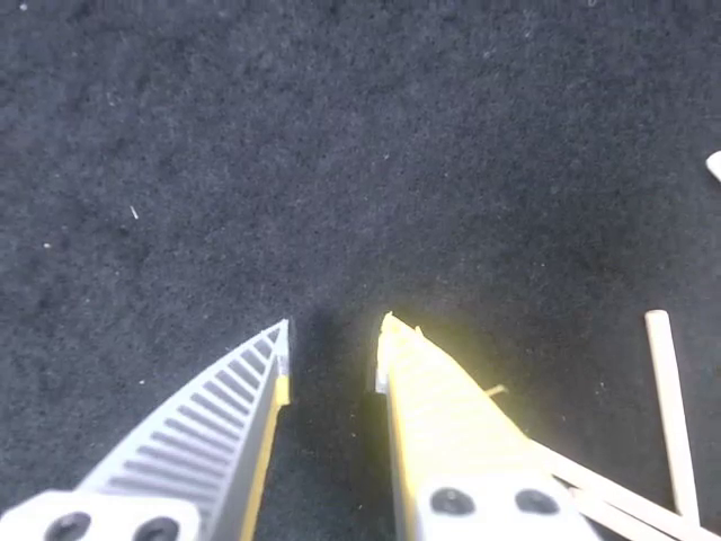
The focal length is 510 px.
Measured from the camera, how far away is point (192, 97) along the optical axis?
128mm

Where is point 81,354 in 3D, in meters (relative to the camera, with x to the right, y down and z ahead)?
(-0.066, 0.023, 0.128)

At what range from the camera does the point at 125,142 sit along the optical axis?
127 mm

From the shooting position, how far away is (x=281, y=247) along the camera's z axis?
13.2 centimetres

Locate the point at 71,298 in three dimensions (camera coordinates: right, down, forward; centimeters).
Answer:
(-6.8, 0.9, 12.7)

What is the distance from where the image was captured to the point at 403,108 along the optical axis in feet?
0.44

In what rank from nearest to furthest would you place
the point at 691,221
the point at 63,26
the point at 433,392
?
the point at 433,392, the point at 63,26, the point at 691,221

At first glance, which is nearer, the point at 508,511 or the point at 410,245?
the point at 508,511

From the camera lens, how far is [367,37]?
0.436 ft

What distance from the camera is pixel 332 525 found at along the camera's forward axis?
136mm

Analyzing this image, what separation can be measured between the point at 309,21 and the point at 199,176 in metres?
0.05

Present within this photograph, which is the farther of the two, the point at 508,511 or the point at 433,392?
the point at 433,392

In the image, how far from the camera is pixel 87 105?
126 millimetres

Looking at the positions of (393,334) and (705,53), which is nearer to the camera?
(393,334)

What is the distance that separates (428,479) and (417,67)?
10.2cm

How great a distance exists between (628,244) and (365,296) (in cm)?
7.5

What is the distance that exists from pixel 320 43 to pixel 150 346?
0.09 m

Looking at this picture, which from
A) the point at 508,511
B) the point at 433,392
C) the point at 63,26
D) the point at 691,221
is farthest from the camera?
the point at 691,221

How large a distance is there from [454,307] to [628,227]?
2.11 inches

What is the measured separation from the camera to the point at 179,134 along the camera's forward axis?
129mm

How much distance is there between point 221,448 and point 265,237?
58 mm

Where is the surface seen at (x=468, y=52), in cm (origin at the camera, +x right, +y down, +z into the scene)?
(3.2, -5.6, 13.6)

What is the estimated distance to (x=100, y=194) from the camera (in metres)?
0.13
